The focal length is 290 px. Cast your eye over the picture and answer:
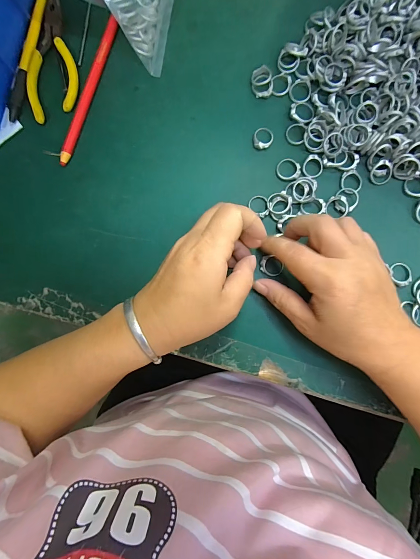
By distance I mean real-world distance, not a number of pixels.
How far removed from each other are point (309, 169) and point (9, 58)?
0.30 m

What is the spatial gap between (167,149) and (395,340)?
0.25 meters

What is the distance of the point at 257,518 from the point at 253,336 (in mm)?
130

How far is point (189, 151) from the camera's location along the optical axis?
276 mm

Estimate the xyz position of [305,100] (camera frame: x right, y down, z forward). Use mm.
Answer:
(91, -173, 277)

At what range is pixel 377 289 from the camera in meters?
0.21

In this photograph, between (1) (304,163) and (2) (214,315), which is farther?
(1) (304,163)

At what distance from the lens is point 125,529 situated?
0.409ft

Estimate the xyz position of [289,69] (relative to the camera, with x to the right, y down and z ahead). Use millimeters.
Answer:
(77, -202, 276)

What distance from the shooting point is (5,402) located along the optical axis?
0.20m

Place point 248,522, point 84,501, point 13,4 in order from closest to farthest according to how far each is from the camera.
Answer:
point 84,501 < point 248,522 < point 13,4

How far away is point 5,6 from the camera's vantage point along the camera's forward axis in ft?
0.83

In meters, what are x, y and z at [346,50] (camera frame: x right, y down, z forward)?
(0.126, -0.212, 0.266)

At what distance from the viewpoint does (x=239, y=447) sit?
21.0cm

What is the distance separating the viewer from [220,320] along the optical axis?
20.4cm

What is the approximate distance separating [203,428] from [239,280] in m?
0.11

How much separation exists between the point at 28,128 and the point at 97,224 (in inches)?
4.57

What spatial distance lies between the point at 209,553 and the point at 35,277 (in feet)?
0.81

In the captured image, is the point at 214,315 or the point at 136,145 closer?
the point at 214,315

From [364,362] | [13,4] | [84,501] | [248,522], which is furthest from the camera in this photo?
[13,4]

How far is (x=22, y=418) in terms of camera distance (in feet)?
0.65

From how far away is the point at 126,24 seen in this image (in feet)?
0.88

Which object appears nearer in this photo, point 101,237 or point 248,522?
point 248,522
